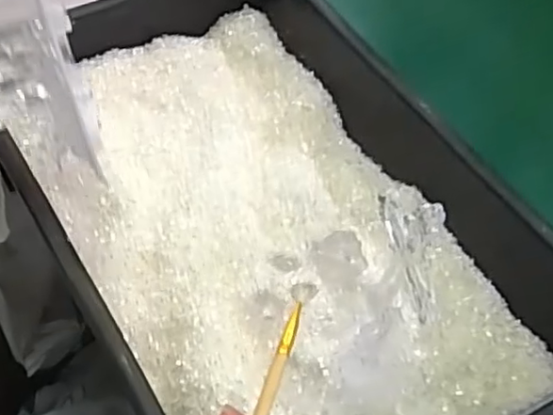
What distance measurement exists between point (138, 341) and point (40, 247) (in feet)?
1.848

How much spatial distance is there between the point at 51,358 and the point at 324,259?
1.921 ft

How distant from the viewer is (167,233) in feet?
1.365

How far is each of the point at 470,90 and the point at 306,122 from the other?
1.376 feet

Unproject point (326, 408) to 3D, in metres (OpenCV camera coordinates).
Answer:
(0.031, 0.129, 0.391)

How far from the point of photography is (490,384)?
0.412 metres

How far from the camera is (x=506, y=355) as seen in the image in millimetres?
419

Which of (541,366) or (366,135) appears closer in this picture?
(541,366)

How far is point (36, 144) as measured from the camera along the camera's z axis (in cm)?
37.0

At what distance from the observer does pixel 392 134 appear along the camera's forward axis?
1.643 feet

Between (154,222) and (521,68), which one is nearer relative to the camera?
(154,222)

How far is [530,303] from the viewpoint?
0.431 meters

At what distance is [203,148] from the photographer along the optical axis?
0.481 metres

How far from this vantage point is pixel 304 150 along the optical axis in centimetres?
49.3

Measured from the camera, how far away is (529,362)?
41.6 cm

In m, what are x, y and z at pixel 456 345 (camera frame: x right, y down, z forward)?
(0.116, 0.092, 0.421)

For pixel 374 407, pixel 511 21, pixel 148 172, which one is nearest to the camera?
pixel 374 407

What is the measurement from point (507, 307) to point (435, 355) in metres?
0.060

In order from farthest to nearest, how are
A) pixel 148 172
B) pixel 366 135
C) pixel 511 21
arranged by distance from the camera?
pixel 511 21
pixel 366 135
pixel 148 172

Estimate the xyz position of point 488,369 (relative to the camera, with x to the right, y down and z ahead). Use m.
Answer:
(0.135, 0.106, 0.416)

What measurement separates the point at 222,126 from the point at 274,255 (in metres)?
0.125
